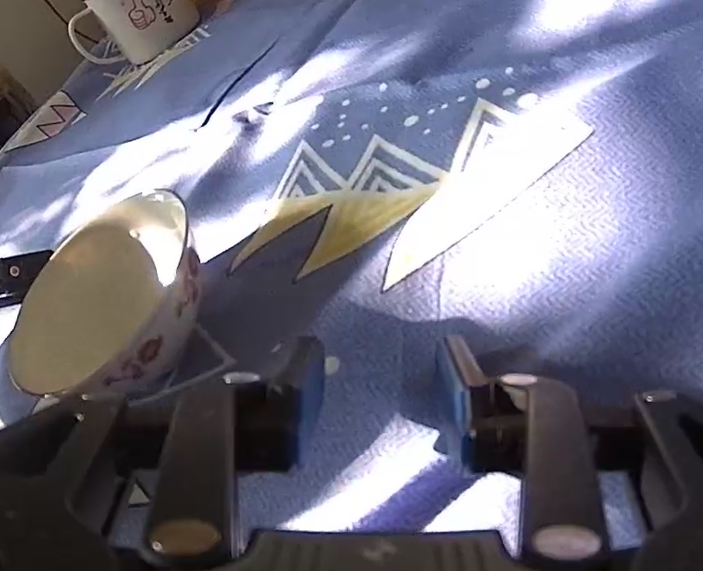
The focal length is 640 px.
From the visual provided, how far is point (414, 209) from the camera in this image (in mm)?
220

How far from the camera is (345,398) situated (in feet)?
0.590

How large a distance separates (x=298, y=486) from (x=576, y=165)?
4.88 inches

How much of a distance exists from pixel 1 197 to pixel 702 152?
52.4 centimetres

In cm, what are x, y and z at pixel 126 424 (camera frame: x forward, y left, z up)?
(8.7, 3.2, -2.0)

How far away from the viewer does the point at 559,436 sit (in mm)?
81

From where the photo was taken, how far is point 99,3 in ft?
1.676

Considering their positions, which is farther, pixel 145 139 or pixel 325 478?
pixel 145 139

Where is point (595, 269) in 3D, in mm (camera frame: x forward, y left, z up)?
(161, -64, 3)

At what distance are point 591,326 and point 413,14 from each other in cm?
24.0

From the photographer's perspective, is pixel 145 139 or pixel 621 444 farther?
pixel 145 139

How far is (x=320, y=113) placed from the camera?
11.38 inches

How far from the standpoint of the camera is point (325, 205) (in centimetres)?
24.5

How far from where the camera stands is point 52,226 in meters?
0.390

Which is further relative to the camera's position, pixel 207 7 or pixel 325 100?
pixel 207 7

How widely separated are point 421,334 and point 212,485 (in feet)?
0.382

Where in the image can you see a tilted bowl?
(107, 302)

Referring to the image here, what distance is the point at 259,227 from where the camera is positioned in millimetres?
261
